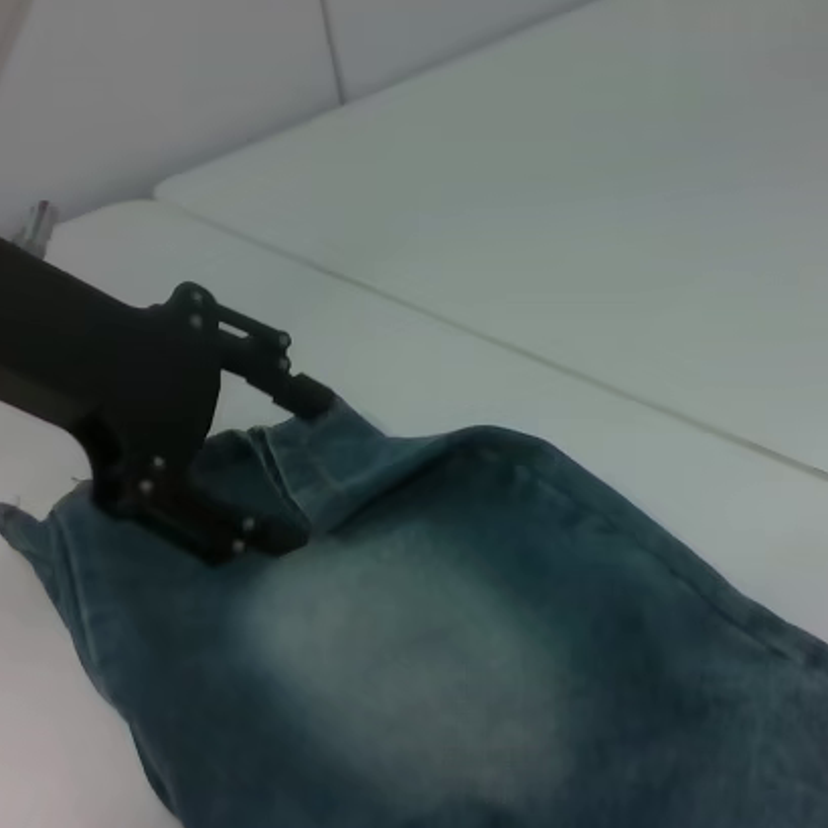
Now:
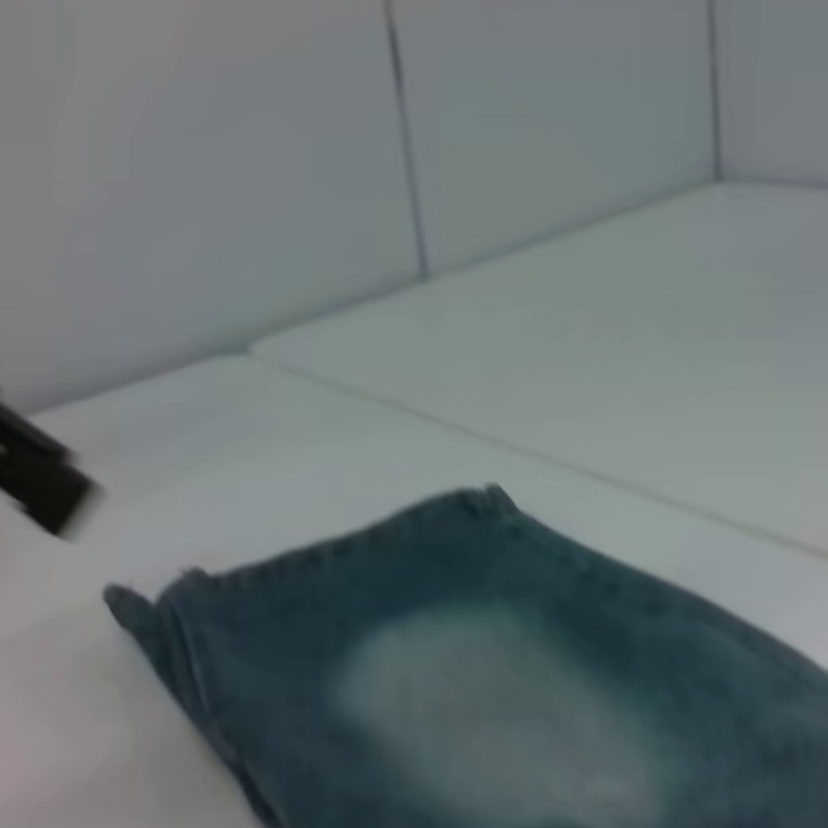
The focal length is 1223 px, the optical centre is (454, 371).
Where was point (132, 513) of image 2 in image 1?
hidden
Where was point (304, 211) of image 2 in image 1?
[203, 35]
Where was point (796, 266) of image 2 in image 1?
[737, 82]
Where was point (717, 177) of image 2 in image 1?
out of view
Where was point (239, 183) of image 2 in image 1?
[126, 7]
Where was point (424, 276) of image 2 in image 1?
[341, 100]
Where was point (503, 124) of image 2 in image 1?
out of view
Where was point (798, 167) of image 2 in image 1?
out of view
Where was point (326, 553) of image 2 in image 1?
[229, 458]
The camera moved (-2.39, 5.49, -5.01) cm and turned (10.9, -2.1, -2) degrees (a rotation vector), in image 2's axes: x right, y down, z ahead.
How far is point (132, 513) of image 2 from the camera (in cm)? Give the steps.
In image 1: hidden, so can't triangulate
Depth by eye ~ 71.4 cm
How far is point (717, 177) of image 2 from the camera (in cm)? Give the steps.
In image 1: out of view, so can't triangulate
Depth by eye ~ 129.9 cm
